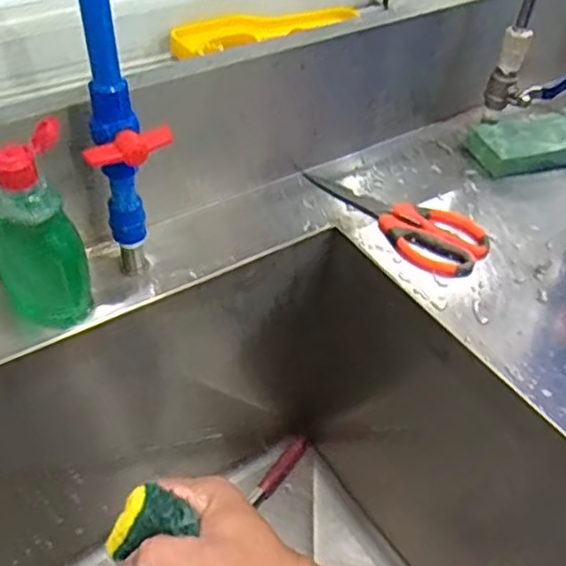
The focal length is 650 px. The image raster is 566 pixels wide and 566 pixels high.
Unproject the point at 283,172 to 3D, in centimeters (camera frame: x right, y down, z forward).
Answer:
(0.0, -11.8, 70.4)

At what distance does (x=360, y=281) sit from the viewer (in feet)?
2.121

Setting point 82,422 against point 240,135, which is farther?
point 82,422

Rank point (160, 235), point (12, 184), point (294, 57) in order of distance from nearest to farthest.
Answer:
point (12, 184) → point (294, 57) → point (160, 235)

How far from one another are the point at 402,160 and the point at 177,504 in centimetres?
51.7

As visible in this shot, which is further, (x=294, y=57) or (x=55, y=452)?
(x=55, y=452)

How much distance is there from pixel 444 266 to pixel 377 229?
0.079 meters

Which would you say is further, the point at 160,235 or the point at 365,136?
the point at 365,136

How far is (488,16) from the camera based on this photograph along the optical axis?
2.237 feet

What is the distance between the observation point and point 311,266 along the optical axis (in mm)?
678

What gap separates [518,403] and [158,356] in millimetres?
599

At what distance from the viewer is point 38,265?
50.5cm

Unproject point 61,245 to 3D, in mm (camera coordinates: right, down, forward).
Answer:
(-169, -29, 496)

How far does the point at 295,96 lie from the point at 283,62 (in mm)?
47

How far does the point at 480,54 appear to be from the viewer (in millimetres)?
722

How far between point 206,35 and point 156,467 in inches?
23.52

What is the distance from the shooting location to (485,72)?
73.4cm

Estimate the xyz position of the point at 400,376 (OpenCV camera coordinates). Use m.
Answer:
(0.120, 0.095, 0.665)

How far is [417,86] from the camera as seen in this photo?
0.737 meters

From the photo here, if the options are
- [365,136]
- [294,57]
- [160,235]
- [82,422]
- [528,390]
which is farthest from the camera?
[82,422]

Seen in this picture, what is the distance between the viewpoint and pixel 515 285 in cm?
61.7

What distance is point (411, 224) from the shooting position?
656 mm

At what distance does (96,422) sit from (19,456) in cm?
11.4
